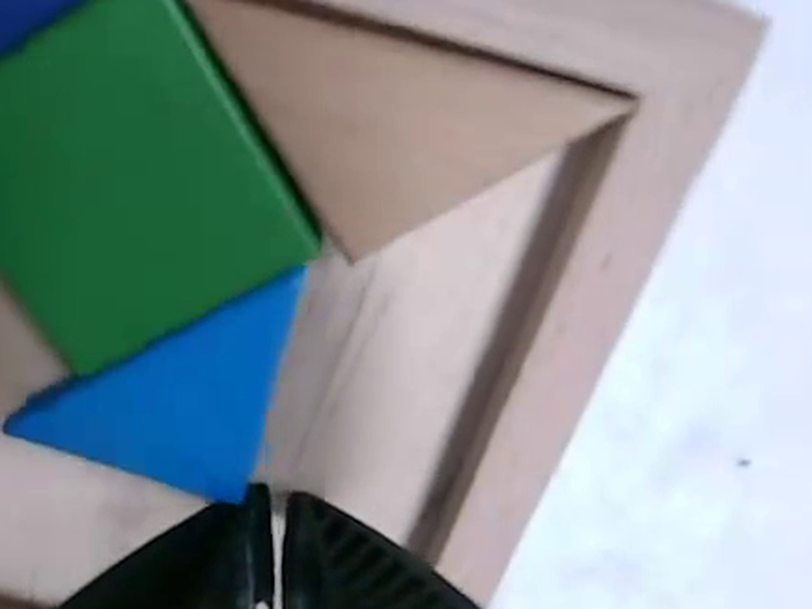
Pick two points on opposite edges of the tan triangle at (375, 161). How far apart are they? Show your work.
True span: about 2.4 cm
Endpoints: (349, 252), (411, 40)
Span in the image = sqrt((411 - 349)^2 + (252 - 40)^2) = 221 px
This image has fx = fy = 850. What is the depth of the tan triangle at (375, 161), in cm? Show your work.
Depth = focal length * true span / span in the image = 850 * 2.4 / 221 = 9.2 cm
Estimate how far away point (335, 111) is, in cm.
9.4
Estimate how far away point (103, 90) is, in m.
0.10
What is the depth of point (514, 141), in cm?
9.4
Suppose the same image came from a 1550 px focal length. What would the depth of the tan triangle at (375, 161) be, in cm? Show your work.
Depth = focal length * true span / span in the image = 1550 * 2.4 / 221 = 16.8 cm
